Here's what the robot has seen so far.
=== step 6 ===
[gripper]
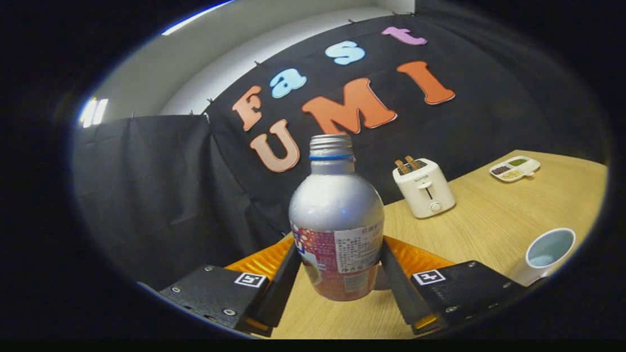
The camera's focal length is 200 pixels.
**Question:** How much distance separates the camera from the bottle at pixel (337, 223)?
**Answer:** 3.8 inches

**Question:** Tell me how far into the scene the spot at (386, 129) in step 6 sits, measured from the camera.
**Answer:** 22.8 inches

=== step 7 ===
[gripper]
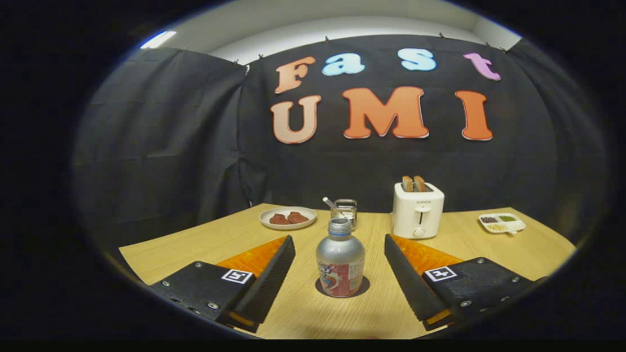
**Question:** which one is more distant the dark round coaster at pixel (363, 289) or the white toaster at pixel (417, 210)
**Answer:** The white toaster

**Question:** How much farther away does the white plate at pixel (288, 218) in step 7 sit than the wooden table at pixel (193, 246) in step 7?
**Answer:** 8.4 inches

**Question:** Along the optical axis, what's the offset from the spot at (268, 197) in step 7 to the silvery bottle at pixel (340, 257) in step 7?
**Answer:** -30.0 inches

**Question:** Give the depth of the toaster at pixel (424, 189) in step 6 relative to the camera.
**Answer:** 12.6 inches

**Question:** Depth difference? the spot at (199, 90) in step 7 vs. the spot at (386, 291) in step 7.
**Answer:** 20.8 inches

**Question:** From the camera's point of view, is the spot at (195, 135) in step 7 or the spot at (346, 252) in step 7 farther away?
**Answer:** The spot at (195, 135) in step 7

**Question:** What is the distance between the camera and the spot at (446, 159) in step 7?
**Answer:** 19.7 inches

